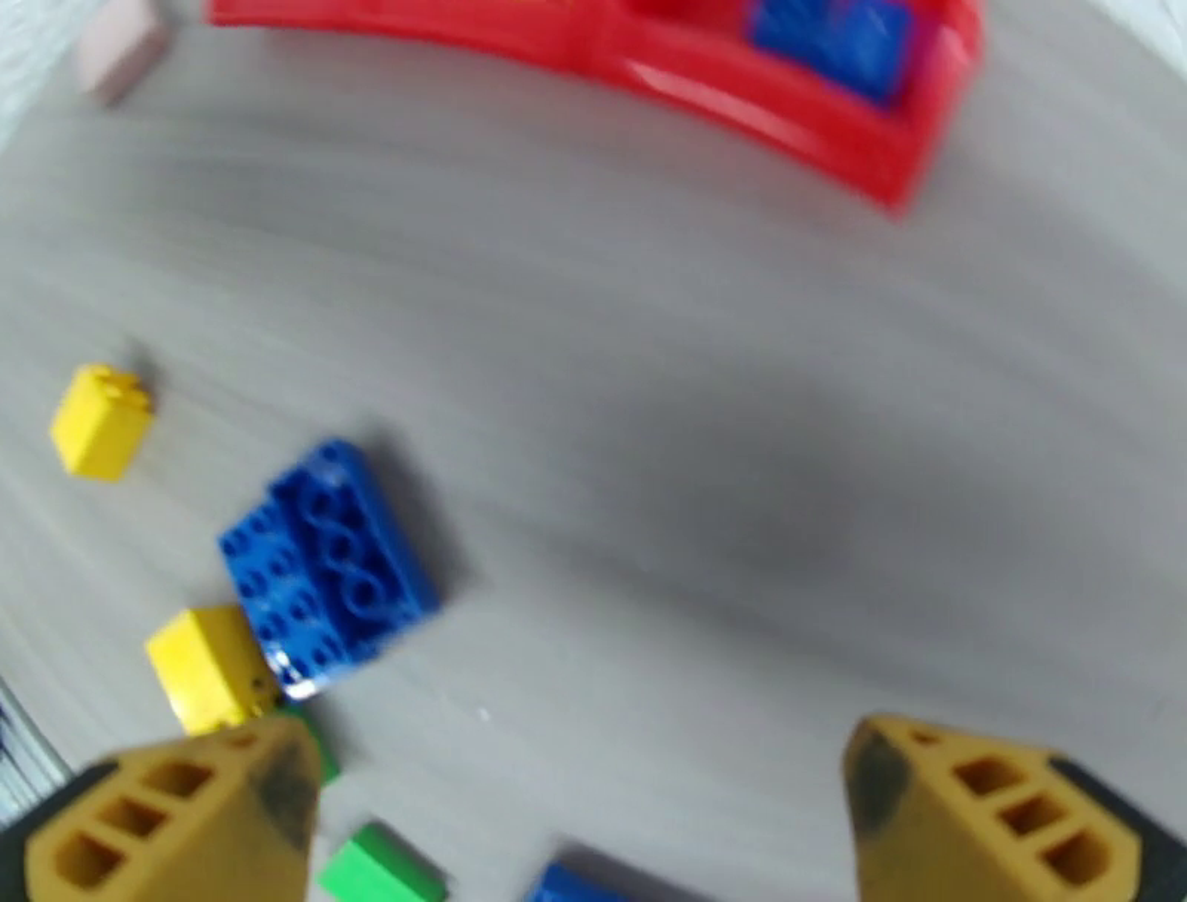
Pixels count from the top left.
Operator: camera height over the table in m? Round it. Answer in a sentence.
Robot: It's 0.19 meters up.
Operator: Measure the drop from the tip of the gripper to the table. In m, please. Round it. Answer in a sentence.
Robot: The drop is 0.10 meters.
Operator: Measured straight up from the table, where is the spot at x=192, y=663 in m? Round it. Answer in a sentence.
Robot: It's 0.03 meters up.
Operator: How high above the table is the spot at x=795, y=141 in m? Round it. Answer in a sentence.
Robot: Its height is 0.03 meters.
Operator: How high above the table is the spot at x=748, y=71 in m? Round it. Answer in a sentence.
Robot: Its height is 0.04 meters.
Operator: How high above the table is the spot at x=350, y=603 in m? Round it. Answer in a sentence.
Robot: It's 0.02 meters up.
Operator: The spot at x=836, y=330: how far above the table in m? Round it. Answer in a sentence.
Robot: Its height is 0.00 meters.
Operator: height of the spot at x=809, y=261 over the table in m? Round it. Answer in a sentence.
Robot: Its height is 0.00 meters.
